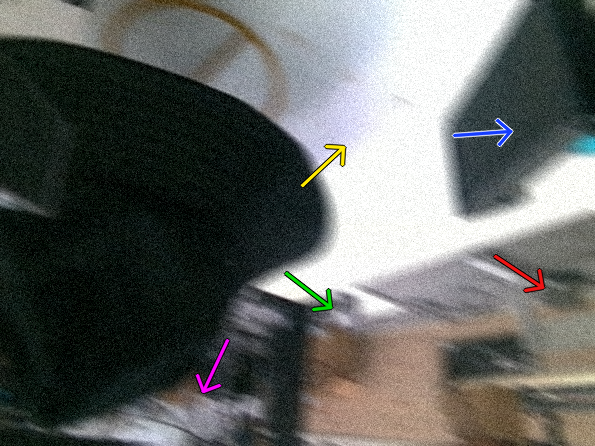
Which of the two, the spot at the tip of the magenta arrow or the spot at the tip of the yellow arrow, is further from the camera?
the spot at the tip of the magenta arrow
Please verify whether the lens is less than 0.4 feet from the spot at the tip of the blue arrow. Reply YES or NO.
YES
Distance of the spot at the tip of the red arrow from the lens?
6.9 feet
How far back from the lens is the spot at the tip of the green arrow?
8.3 feet
